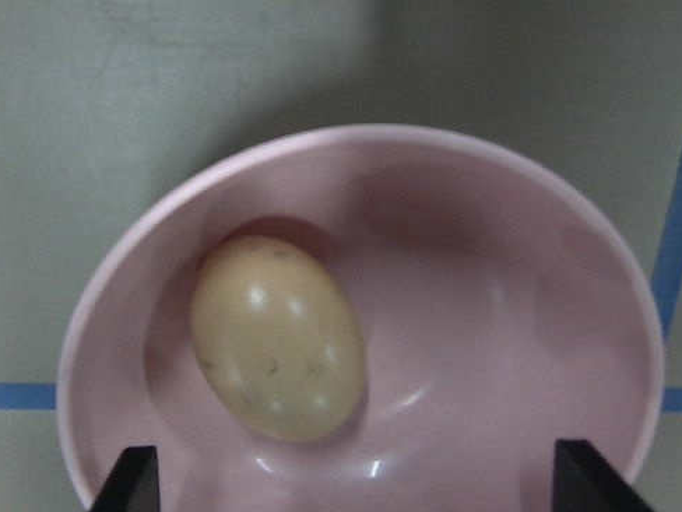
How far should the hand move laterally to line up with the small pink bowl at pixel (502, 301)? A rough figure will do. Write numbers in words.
four centimetres right
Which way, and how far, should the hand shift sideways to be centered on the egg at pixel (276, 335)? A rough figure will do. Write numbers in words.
two centimetres left
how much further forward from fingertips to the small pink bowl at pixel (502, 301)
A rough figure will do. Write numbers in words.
two centimetres
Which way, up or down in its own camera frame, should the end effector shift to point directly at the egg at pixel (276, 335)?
up
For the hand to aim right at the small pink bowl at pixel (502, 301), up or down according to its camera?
up
